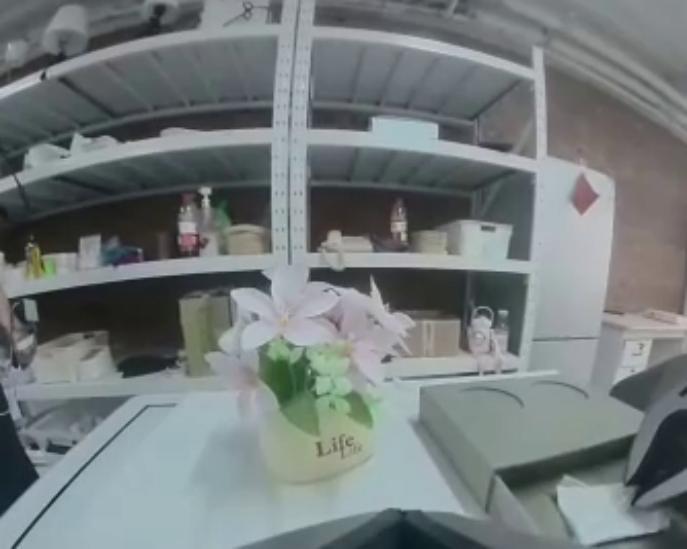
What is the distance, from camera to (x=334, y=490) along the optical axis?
0.239 m

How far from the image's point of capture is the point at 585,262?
1.278 meters

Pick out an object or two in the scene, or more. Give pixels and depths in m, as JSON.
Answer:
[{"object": "flower pot", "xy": [311, 445], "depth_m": 0.250}, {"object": "counter", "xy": [138, 498], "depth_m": 0.225}]

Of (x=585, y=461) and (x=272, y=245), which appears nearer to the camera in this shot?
(x=585, y=461)

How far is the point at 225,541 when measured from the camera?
18.0 centimetres

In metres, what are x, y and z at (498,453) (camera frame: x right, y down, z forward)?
(0.129, 0.144, 0.207)

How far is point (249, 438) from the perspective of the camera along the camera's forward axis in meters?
0.336

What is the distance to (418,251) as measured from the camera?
3.950 feet

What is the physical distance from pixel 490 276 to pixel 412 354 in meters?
0.672

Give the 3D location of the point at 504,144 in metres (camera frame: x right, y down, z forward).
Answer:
(0.603, -0.537, 1.135)

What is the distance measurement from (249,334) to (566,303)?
1.560 m

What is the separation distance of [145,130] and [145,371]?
1285 millimetres

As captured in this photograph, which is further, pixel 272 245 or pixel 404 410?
pixel 272 245

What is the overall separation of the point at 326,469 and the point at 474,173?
4.647 feet

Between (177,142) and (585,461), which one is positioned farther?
(177,142)

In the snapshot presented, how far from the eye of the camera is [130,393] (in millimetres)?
1053

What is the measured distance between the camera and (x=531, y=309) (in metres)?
1.182

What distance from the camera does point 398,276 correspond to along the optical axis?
5.786 feet
